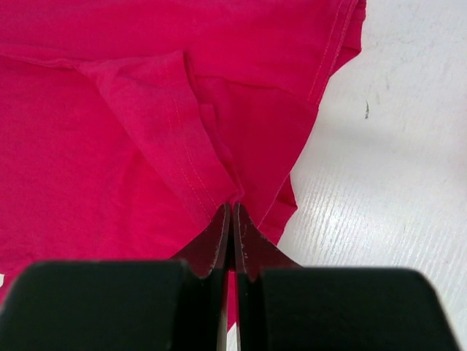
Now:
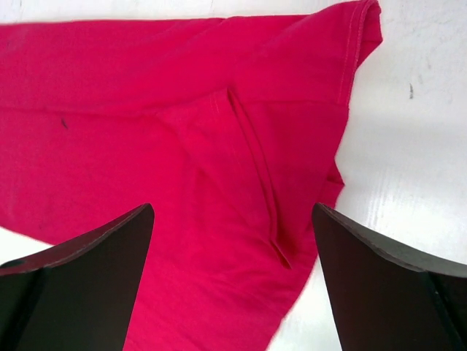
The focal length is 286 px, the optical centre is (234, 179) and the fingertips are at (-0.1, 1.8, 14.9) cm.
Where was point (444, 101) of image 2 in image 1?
[398, 127]
